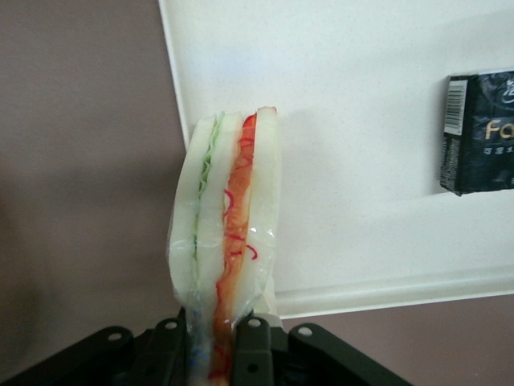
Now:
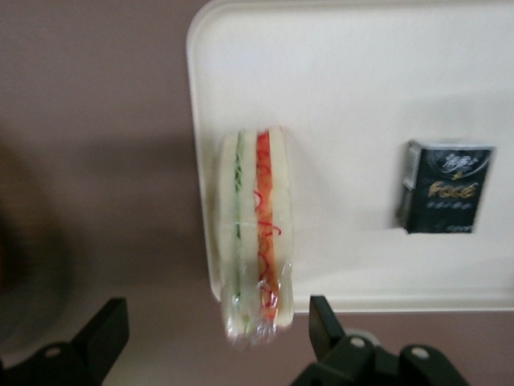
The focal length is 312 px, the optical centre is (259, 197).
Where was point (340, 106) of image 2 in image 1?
[356, 37]
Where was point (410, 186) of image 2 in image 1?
[455, 134]
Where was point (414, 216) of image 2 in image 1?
[466, 170]
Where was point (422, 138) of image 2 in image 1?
[465, 70]
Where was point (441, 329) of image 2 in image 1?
[503, 319]
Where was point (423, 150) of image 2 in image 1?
[472, 79]
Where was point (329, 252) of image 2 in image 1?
[357, 232]
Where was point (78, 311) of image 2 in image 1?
[49, 339]
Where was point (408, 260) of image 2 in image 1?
[456, 233]
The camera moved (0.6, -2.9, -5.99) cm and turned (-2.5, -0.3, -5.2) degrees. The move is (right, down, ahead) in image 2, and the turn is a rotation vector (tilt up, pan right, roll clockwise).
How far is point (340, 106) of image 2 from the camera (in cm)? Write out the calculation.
Match in image 1: (356, 37)
Lens distortion: small
Corrected for the turn = (356, 37) rotated by (2.5, 0.3, 5.2) degrees = (375, 29)
Shift in y = 29 - 106 = -77 px
Pixels from centre = 29 - 197 = -168 px
Depth = (focal length · move down - pixels from centre · move ahead) / shift = (312 · (-2.9) - (-168) · (-5.99)) / (-77) = (-904.8 - 1006.32) / (-77) = -1911.12 / (-77) = 24.8 cm
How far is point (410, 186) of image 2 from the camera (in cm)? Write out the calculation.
Match in image 1: (455, 134)
Lens distortion: small
Corrected for the turn = (455, 134) rotated by (2.5, 0.3, 5.2) degrees = (465, 138)
Shift in x = 465 - 410 = 55 px
Pixels from centre = 465 - 259 = 206 px
Depth = (focal length · move right - pixels from centre · move ahead) / shift = (312 · 0.6 - 206 · (-5.99)) / 55 = (187.2 - (-1233.94)) / 55 = 1421.14 / 55 = 25.8 cm
